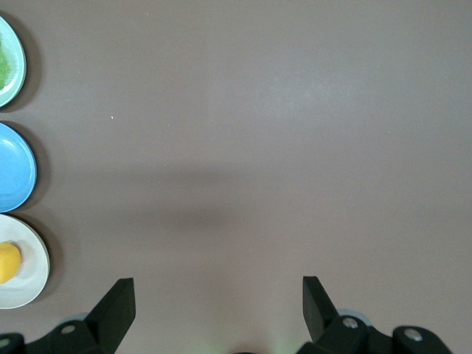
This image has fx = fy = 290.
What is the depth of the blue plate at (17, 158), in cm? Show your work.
True size ~ 15.1 cm
Edge pixels: (18, 135), (18, 206)
Apparent size = 206 - 135 = 71 px
Distance = focal length * true size / apparent size = 290 * 15.1 / 71 = 61.7 cm
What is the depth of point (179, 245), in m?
0.633
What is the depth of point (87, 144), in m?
0.601
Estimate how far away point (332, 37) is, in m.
0.540
